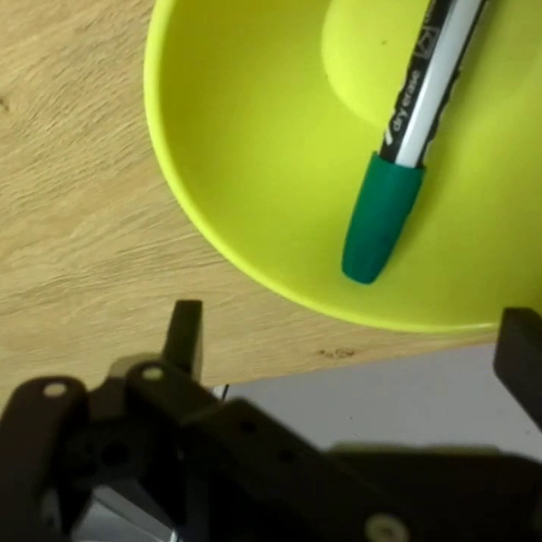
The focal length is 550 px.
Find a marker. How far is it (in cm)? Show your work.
Location: (393, 173)
Edges: (387, 128), (429, 143)
Span in pixels = sqrt((429 - 387)**2 + (143 - 128)**2) = 45 px
Actual span ~ 1.5 cm
Depth = focal length * actual span / span in pixels = 550 * 1.5 / 45 = 18.3 cm
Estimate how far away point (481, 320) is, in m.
0.191
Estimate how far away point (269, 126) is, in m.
0.208
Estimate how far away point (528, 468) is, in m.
0.093
